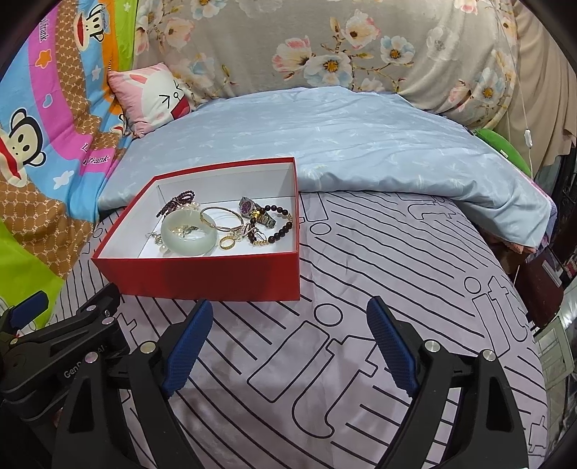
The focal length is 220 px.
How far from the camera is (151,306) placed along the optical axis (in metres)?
0.206

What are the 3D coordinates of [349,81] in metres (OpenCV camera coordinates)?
(0.277, -0.750, 0.817)

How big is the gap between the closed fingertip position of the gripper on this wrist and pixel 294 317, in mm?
72

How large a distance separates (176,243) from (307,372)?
188mm

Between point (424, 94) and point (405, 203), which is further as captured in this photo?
point (424, 94)

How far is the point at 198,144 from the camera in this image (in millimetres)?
457

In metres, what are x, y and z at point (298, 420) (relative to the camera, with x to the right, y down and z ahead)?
(0.006, 0.134, 0.129)

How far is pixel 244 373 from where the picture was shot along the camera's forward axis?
0.520 ft

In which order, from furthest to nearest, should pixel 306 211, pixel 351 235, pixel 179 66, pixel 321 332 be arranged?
pixel 179 66 > pixel 306 211 > pixel 351 235 > pixel 321 332

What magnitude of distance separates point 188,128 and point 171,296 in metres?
0.611

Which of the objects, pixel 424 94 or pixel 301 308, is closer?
pixel 301 308

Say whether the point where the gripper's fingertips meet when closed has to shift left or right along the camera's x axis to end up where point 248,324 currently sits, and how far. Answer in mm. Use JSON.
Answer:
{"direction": "left", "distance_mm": 38}

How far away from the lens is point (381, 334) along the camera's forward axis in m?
0.089

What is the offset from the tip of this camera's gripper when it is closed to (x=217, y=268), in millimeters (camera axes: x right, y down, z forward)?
(-59, -16, 43)

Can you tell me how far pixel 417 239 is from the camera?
252mm

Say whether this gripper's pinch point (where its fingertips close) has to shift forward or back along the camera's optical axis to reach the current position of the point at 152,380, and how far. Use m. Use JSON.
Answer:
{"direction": "back", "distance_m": 0.079}

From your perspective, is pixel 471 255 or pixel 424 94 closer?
pixel 471 255

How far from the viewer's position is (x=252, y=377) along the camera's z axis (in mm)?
156

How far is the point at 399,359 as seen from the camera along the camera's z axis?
6.8cm

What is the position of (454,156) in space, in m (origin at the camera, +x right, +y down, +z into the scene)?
(0.396, -0.206, 0.399)

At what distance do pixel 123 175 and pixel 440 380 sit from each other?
594mm

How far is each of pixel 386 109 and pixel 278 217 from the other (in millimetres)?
716

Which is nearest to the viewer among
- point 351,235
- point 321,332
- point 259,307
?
point 321,332

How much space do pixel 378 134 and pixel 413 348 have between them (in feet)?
1.698

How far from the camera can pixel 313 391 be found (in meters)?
0.146

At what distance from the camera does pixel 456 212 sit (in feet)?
0.975
